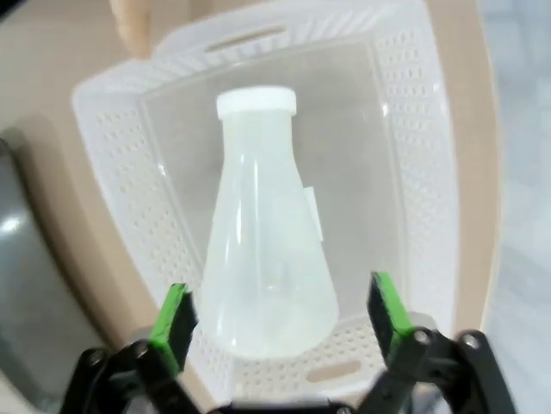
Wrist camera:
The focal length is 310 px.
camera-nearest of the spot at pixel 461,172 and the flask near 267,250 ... the flask near 267,250
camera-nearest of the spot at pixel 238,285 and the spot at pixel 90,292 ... the spot at pixel 238,285
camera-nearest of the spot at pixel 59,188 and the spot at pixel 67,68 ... the spot at pixel 67,68
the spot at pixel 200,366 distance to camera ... 22.1 centimetres
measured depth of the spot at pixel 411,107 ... 19.4 centimetres
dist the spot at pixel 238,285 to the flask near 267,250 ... 2.9 centimetres
